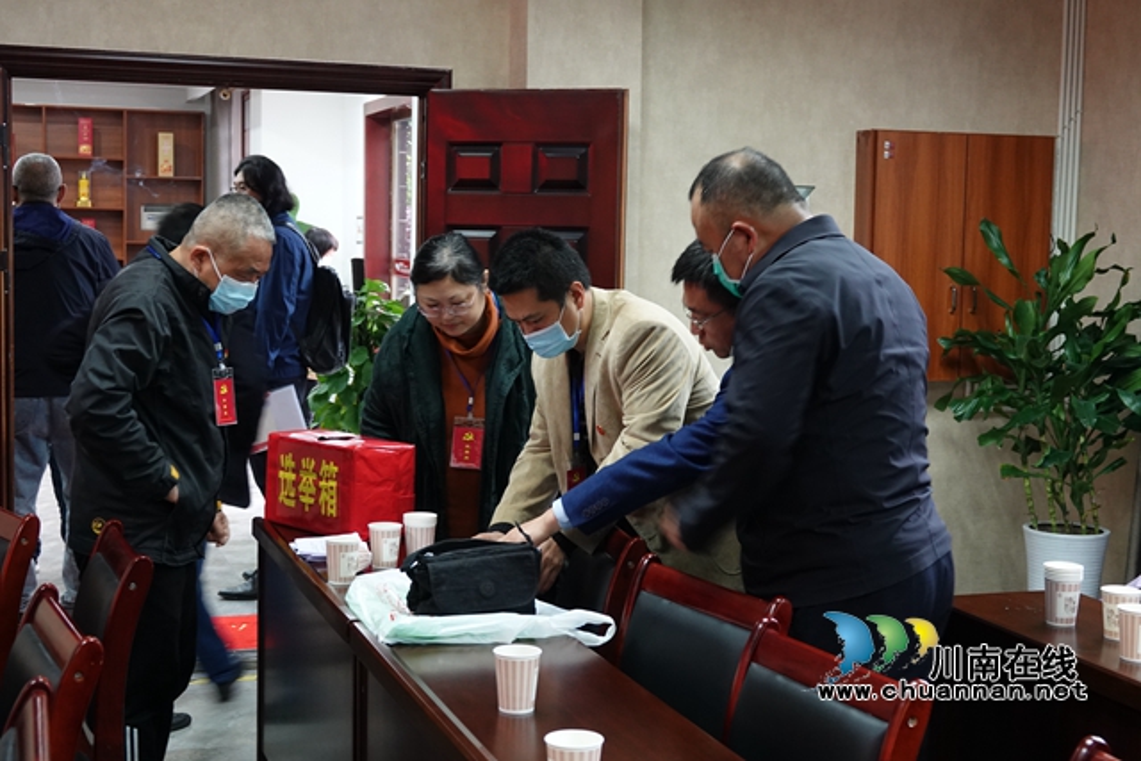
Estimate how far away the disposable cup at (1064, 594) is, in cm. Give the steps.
Opposite edges: (1064, 561), (1064, 627)
Actual span ≈ 12.9 cm
Span in pixels = 627 - 561 = 66 px
Focal length ≈ 1650 px
Distance = focal length × actual span / span in pixels = 1650 × 12.9 / 66 = 322.5 cm
